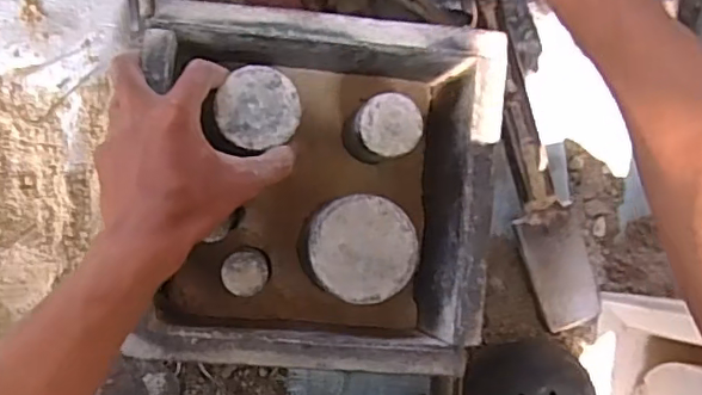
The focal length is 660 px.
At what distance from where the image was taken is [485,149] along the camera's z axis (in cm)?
47.2

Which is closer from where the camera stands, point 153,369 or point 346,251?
point 346,251

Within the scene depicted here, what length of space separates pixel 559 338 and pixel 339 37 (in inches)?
13.30

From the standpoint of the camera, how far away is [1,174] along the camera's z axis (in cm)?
50.7

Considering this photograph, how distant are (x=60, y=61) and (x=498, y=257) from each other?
40.5cm

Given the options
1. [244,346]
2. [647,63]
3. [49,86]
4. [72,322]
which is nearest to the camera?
[72,322]

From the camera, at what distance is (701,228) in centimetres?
28.3

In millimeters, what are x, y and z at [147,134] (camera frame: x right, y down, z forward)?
(-123, -38, 391)

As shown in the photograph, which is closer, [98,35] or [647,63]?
[647,63]

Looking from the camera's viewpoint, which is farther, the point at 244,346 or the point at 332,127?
the point at 332,127

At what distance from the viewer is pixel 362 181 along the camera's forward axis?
21.20 inches

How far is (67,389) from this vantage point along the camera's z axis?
0.29m

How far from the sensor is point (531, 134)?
569 mm

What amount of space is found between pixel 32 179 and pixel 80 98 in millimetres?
77

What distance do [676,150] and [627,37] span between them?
72 mm

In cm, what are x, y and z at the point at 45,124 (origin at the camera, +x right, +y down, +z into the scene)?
(-24.6, -5.9, 51.4)

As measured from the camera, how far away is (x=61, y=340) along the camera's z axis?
0.952 feet

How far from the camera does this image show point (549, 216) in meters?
0.58

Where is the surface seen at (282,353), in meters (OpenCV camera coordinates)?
(-0.047, 0.106, 0.444)

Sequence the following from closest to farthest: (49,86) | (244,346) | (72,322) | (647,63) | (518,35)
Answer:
(72,322) → (647,63) → (244,346) → (49,86) → (518,35)

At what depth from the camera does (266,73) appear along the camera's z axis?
0.45m

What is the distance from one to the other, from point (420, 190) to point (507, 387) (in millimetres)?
169

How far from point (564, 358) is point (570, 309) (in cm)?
8.0
